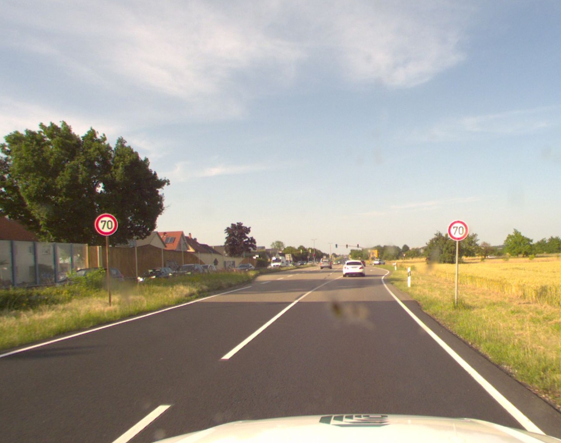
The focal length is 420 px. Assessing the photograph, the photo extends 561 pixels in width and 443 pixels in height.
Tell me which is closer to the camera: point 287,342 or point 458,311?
point 287,342

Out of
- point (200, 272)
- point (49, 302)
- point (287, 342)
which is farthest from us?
point (200, 272)

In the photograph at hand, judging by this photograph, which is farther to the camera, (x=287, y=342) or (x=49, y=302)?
(x=49, y=302)

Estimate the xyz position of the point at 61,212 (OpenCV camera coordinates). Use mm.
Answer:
(-18089, -531, 39314)

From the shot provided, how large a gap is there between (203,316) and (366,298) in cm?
663

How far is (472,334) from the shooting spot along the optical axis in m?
7.30

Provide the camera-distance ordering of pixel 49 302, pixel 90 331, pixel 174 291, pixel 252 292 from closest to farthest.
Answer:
pixel 90 331, pixel 49 302, pixel 174 291, pixel 252 292

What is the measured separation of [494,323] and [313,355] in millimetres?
4450

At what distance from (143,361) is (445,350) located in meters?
4.74

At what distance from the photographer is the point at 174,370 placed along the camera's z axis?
236 inches

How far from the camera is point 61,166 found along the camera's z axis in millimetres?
39277

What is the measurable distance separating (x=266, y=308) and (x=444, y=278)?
21.6 metres

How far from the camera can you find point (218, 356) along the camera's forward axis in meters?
6.80

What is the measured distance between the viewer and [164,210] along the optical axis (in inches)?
1872

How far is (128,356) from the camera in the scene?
7122 mm

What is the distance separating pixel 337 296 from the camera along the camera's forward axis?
652 inches

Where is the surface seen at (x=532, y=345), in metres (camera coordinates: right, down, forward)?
(4.15, 2.01, 6.18)

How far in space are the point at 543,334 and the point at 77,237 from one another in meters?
41.2

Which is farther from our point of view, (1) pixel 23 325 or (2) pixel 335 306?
(2) pixel 335 306

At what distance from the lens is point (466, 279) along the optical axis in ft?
76.8

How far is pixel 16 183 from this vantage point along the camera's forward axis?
37.7 metres

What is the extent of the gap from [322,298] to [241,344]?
29.4 ft

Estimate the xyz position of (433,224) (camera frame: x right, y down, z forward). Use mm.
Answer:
(4623, 66, 12026)
